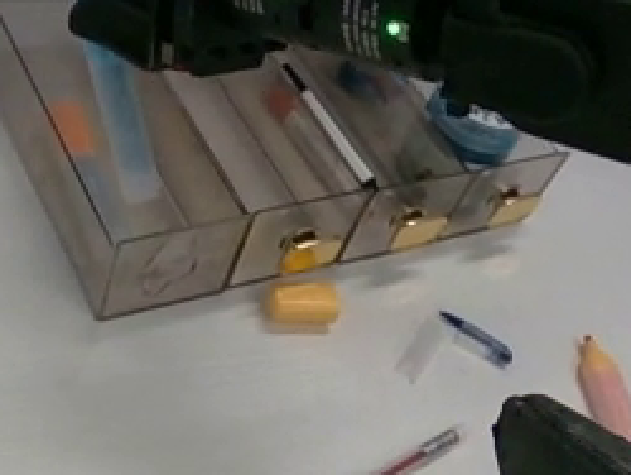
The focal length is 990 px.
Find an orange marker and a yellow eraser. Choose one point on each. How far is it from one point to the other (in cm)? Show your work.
Orange marker: pixel (601, 382), depth ≈ 58.9 cm
Yellow eraser: pixel (288, 304), depth ≈ 55.2 cm
Difference across the image ≈ 19.4 cm
Depth difference = 58.9 - 55.2 = 3.7 cm
Distance = √(difference across the image² + depth difference²) = √(19.4² + 3.7²) = 19.7 cm
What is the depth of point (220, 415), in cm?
51.3
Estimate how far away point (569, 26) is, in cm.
32.8
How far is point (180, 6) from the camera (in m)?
0.42
